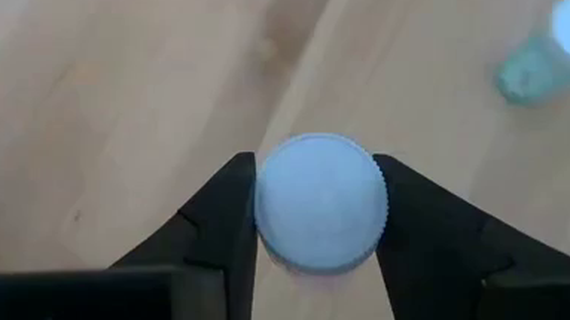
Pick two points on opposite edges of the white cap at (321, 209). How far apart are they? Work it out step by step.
Real size ≈ 2.7 cm
Endpoints: (321, 133), (321, 274)
Apparent size = 274 - 133 = 141 px
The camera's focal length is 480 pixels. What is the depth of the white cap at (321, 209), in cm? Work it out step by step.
Distance from the camera = focal length · real size / apparent size = 480 · 2.7 / 141 = 9.2 cm
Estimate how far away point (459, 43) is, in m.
0.228
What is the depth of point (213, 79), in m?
0.283
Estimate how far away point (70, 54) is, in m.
0.295
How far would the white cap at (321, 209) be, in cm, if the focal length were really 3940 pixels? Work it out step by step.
Distance from the camera = focal length · real size / apparent size = 3940 · 2.7 / 141 = 75.4 cm
